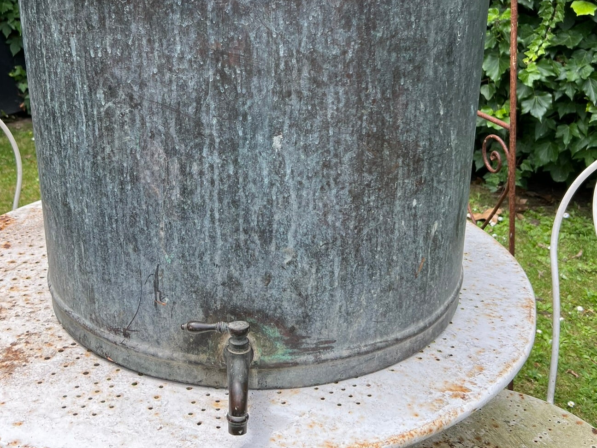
<question>how long is the thing, the spigot spout at (233, 368)
a. 52 mm
b. 110 mm</question>
<answer>b</answer>
